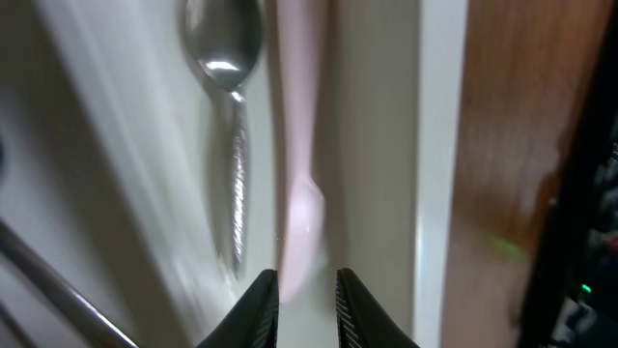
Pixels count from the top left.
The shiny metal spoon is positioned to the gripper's left.
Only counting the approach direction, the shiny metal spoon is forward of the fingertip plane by 62 mm.
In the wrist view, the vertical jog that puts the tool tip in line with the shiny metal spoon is 73 mm up.
